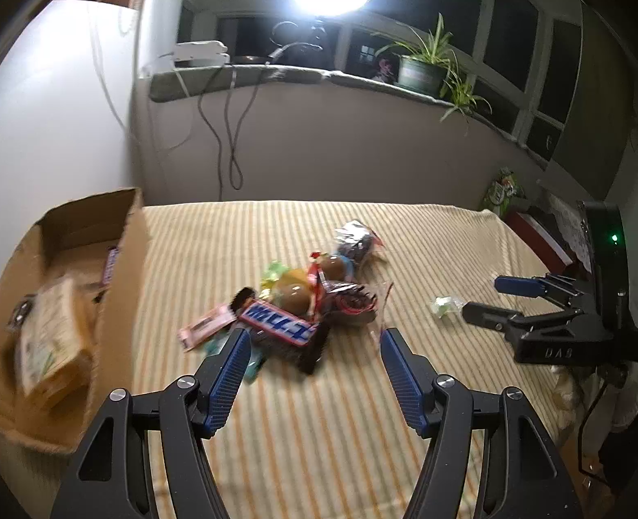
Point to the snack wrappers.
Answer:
[280, 324]

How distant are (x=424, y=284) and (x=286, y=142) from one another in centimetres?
48.2

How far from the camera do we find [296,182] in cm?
64.9

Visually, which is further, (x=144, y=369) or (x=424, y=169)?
(x=424, y=169)

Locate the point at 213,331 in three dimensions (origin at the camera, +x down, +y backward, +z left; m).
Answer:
(0.056, -0.176, 0.082)

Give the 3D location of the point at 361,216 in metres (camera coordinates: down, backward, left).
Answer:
(-0.060, -0.344, -0.059)

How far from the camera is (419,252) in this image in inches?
11.97

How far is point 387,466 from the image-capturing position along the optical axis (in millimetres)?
121

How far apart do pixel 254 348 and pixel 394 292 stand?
0.485ft

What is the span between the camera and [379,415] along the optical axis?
0.495 feet

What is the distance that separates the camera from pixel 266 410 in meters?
0.144

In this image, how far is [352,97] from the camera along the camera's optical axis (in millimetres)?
523

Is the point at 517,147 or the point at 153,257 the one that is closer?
the point at 153,257

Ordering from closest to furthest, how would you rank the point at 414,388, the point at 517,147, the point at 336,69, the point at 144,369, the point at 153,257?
the point at 414,388, the point at 144,369, the point at 153,257, the point at 517,147, the point at 336,69

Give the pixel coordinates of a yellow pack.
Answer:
[47,343]

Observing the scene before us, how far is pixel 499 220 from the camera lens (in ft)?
1.399

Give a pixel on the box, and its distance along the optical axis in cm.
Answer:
[129, 282], 16.4 cm

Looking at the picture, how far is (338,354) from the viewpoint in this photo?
187mm

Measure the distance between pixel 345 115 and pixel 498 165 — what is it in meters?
0.653

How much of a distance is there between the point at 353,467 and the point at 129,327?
0.193 m
